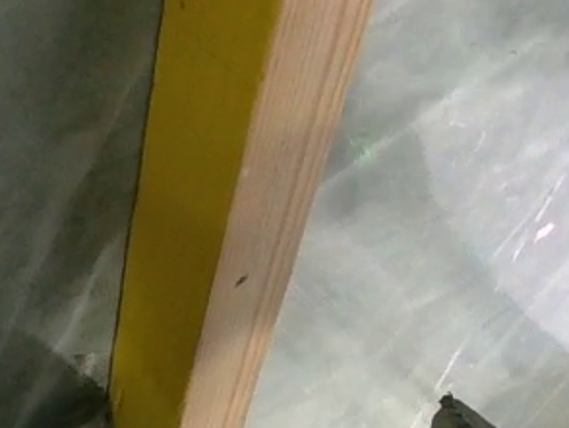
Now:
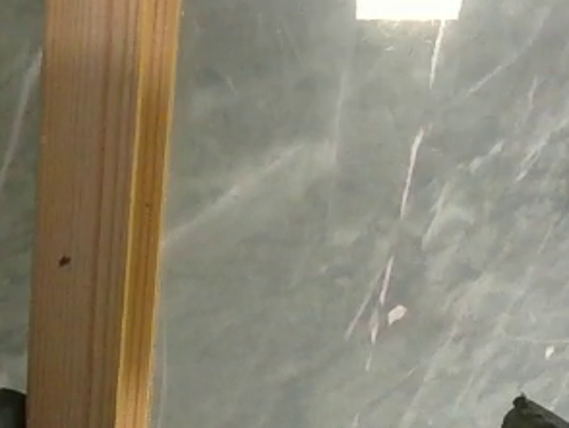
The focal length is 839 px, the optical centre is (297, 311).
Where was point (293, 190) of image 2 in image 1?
[511, 93]
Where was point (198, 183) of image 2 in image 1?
[418, 87]
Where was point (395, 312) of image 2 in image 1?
[543, 230]
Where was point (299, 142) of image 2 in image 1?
[541, 32]
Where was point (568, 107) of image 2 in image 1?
out of view
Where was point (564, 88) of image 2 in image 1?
out of view
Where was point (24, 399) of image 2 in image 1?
on the gripper
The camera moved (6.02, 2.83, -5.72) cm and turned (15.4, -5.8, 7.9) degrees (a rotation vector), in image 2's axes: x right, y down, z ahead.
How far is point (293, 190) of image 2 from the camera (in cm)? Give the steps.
Match in image 1: (511, 93)
Lens distortion: small
With the camera's turn undone = (511, 93) rotated by (-15.4, 5.8, -7.9) degrees = (578, 287)
Parallax in x = 578 - 293 = 285 px
Pixels from centre = 578 - 297 = 281 px
Depth = (focal length · move right - pixels from centre · move ahead) / parallax = (839 · 6.02 - 281 · (-5.72)) / 285 = (5050.78 - (-1607.32)) / 285 = 6658.1 / 285 = 23.4 cm
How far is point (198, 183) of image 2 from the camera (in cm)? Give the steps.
Match in image 1: (418, 87)
Lens distortion: small
With the camera's turn undone = (418, 87) rotated by (-15.4, 5.8, -7.9) degrees = (484, 295)
Parallax in x = 484 - 198 = 286 px
Pixels from centre = 484 - 297 = 187 px
Depth = (focal length · move right - pixels from centre · move ahead) / parallax = (839 · 6.02 - 187 · (-5.72)) / 286 = (5050.78 - (-1069.64)) / 286 = 6120.42 / 286 = 21.4 cm
